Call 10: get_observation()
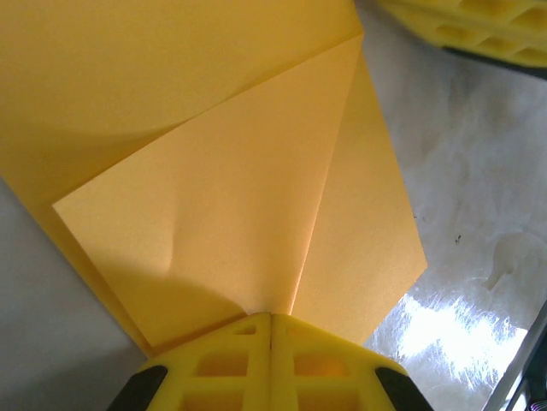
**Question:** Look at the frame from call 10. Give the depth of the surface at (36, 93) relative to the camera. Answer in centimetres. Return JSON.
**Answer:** {"answer_cm": 5.9}

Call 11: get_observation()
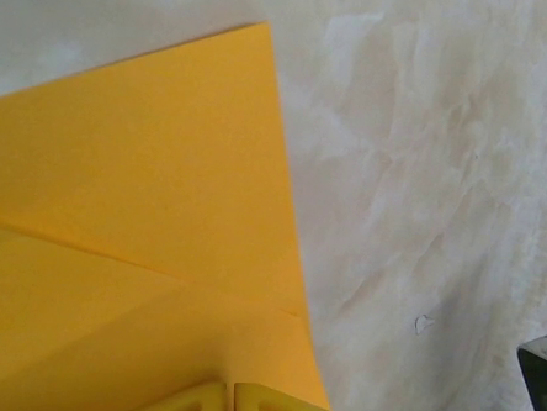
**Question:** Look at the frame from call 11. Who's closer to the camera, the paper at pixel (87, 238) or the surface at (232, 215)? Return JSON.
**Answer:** {"answer": "paper at pixel (87, 238)"}

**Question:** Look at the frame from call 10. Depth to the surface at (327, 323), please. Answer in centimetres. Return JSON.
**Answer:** {"answer_cm": 10.8}

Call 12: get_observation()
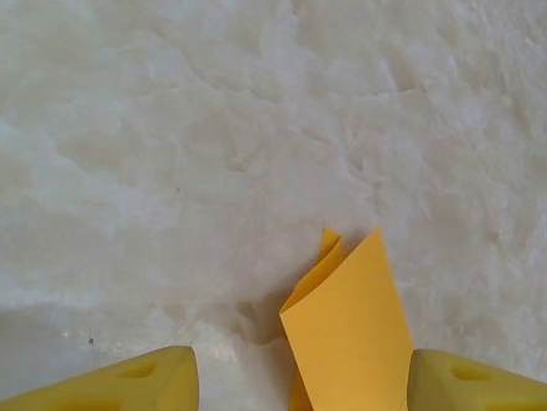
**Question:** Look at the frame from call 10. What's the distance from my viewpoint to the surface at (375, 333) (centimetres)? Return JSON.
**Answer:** {"answer_cm": 12.5}

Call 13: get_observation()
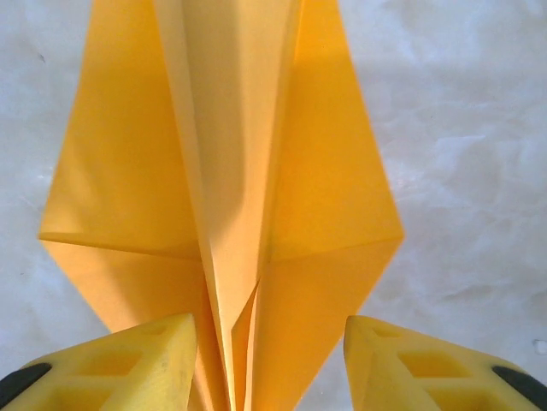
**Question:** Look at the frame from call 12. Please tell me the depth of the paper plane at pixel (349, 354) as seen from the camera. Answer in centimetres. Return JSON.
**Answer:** {"answer_cm": 25.6}

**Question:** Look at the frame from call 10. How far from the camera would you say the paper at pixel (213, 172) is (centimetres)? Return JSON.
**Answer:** {"answer_cm": 7.8}

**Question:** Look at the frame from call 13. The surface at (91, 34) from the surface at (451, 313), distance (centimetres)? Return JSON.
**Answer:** {"answer_cm": 17.9}

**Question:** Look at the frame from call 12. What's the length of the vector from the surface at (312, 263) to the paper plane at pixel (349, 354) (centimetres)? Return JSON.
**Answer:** {"answer_cm": 5.0}

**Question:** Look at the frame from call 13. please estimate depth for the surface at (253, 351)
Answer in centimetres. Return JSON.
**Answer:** {"answer_cm": 11.5}

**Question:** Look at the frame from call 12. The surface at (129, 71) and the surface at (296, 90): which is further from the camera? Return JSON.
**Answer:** {"answer": "surface at (296, 90)"}

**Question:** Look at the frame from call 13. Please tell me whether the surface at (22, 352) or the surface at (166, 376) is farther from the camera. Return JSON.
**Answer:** {"answer": "surface at (22, 352)"}

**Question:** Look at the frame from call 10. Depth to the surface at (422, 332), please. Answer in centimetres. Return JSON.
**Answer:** {"answer_cm": 14.4}

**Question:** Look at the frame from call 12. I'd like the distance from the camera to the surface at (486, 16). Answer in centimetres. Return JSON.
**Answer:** {"answer_cm": 42.6}

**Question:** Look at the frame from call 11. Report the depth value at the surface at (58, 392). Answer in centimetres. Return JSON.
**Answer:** {"answer_cm": 6.5}

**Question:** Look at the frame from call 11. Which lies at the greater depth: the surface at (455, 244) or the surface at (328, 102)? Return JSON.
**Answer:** {"answer": "surface at (455, 244)"}

